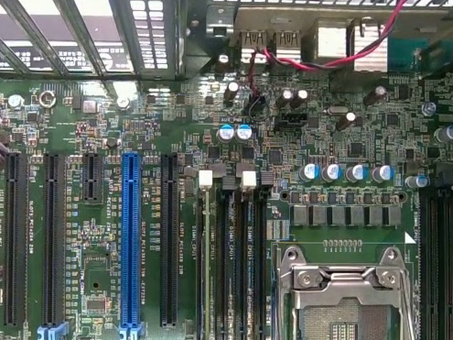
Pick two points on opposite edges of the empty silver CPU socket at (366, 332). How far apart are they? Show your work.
Real size ≈ 7.5 cm
Opposite edges: (277, 331), (415, 333)
Size in pixels = √((415 − 277)² + (333 − 331)²) = 138 px
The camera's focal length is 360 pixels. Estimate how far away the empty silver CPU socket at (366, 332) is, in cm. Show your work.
Distance from the camera = focal length × real size ÷ size in pixels = 360 × 7.5 ÷ 138 = 19.6 cm
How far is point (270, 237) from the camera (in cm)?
19.7
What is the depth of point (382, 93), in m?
0.189
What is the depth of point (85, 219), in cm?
19.5
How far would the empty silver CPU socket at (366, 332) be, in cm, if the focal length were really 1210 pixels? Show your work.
Distance from the camera = focal length × real size ÷ size in pixels = 1210 × 7.5 ÷ 138 = 65.8 cm
